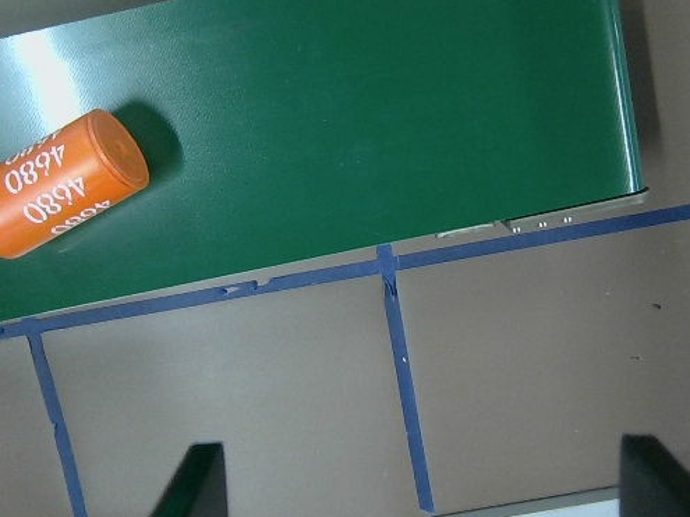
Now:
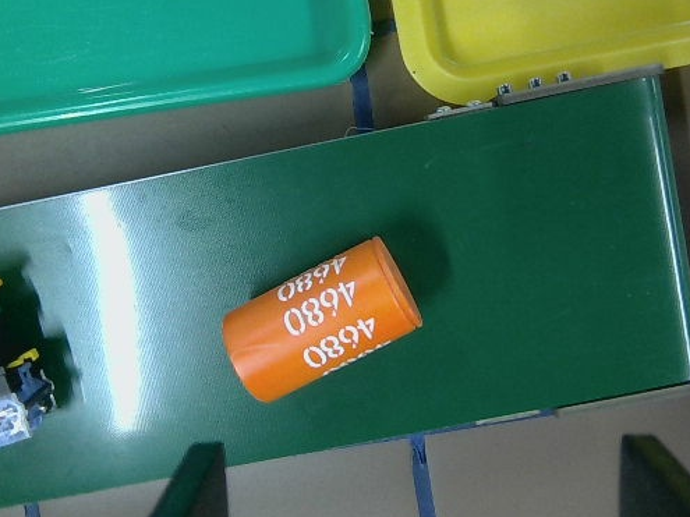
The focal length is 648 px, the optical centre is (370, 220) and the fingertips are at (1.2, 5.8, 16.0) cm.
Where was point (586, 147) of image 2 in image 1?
out of view
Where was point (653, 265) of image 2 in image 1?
[594, 84]
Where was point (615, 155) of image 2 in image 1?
out of view
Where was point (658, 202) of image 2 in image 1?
[601, 24]
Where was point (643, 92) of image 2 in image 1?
out of view
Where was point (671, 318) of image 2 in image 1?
[610, 133]
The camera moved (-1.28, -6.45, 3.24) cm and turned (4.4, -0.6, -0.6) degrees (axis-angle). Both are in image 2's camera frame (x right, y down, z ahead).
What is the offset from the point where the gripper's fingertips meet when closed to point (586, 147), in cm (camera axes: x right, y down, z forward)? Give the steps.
Match in image 1: out of view, so can't triangulate
Estimated depth ≈ 30.5 cm
Right of the camera = (x − centre x) × depth ÷ focal length = (586 − 370) × 30.5 ÷ 648 = 10.2 cm
Down from the camera = (y − centre y) × depth ÷ focal length = (147 − 220) × 30.5 ÷ 648 = -3.4 cm
From the fingertips = (right, down, depth) − fingertips = (10.2, -3.4, 30.5) − (1.2, 5.8, 16.0) = (9.0, -9.2, 14.5) cm
Is that point where the fingertips would close? no
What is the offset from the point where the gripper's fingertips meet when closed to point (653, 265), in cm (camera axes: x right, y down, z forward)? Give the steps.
Match in image 1: (594, 84)
Lens distortion: small
Without the rotation = (594, 84) rotated by (-4.4, 0.6, 0.6) degrees = (600, 137)
Parallax in y = 137 − 265 = -128 px
Pixels from centre = 137 − 220 = -83 px
Depth = (focal length × move down − pixels from centre × move ahead) ÷ parallax = (648 × (-6.45) − (-83) × 3.24) ÷ (-128) = (-4179.6 − (-268.92)) ÷ (-128) = -3910.68 ÷ (-128) = 30.6 cm
Right of the camera = (x − centre x) × depth ÷ focal length = (653 − 370) × 30.6 ÷ 648 = 13.4 cm
Down from the camera = (y − centre y) × depth ÷ focal length = (265 − 220) × 30.6 ÷ 648 = 2.1 cm
From the fingertips = (right, down, depth) − fingertips = (13.4, 2.1, 30.6) − (1.2, 5.8, 16.0) = (12.2, -3.7, 14.6) cm
Is that point where the fingertips would close? no
